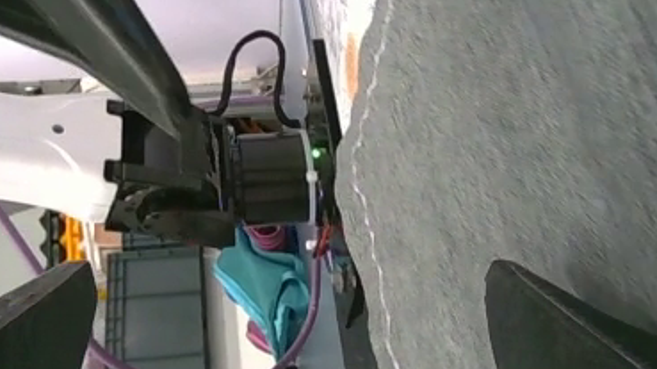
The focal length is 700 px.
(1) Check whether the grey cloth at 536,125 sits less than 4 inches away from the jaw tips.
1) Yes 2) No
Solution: 1
